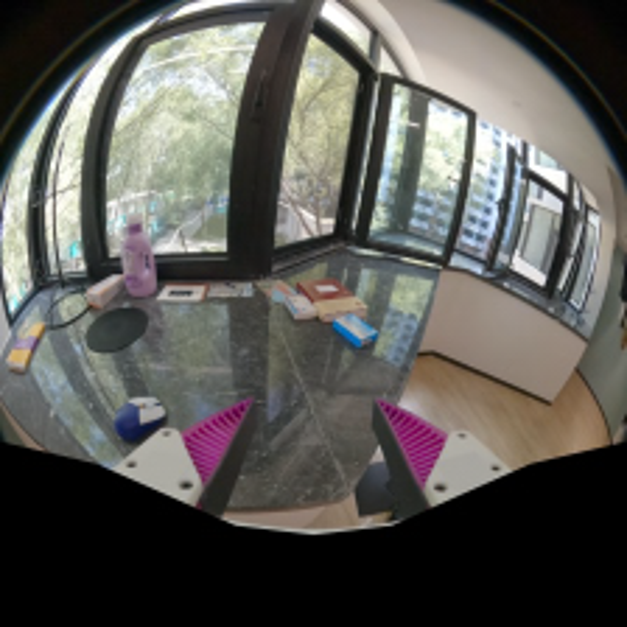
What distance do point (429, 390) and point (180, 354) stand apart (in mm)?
1759

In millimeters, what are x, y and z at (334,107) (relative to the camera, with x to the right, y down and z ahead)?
(101, -1005, 875)

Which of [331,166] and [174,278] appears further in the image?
[331,166]

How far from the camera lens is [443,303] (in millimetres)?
1806

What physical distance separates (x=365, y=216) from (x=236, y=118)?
90.8cm

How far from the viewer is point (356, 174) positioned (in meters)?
1.197

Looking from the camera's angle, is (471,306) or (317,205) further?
(471,306)

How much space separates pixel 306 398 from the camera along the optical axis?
0.445 meters

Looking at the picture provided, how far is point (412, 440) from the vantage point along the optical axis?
99mm

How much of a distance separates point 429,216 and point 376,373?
1.193m

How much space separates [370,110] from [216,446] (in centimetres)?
155.1

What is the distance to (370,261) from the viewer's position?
125.4cm

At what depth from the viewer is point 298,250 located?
1.108m

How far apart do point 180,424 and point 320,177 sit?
113.3cm

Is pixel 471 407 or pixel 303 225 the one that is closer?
pixel 303 225

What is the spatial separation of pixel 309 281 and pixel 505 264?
188.8cm

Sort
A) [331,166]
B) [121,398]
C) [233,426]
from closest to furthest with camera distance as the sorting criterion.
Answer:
[233,426] < [121,398] < [331,166]

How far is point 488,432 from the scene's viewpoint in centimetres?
128.8

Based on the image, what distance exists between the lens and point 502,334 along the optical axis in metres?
1.607

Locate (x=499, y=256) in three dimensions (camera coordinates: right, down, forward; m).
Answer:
(1.564, -0.476, 1.572)

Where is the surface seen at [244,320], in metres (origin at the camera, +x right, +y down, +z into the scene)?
(-0.185, 0.021, 0.640)

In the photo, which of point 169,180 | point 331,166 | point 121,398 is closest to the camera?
point 121,398

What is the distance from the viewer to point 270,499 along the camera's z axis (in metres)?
0.265
